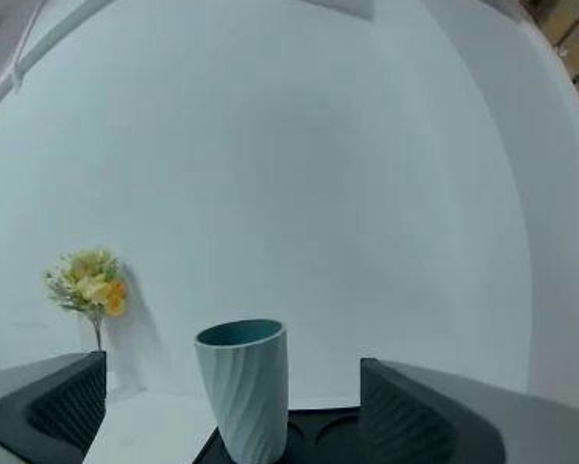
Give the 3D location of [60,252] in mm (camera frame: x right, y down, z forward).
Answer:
(-592, 52, 432)

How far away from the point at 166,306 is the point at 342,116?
47.4 centimetres

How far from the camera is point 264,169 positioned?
0.40 meters

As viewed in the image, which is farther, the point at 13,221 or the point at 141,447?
the point at 13,221

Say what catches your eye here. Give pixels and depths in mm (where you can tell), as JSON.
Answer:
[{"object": "black tray", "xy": [333, 461]}, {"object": "pale teal ribbed cup", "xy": [245, 389], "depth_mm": 157}]

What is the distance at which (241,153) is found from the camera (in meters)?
0.41

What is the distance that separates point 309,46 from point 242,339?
52.0cm

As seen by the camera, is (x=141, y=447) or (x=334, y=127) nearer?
(x=141, y=447)

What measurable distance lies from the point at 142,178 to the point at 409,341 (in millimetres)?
578

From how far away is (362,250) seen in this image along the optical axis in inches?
14.72

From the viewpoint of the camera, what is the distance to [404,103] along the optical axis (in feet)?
1.24

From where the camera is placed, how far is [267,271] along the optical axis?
1.263ft

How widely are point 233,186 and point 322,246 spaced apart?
0.18 metres

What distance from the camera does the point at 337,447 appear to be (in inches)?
7.09

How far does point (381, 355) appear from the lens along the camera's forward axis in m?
0.36

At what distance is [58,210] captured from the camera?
442 millimetres

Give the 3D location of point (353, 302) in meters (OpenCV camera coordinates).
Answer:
(0.103, 0.109, 0.369)
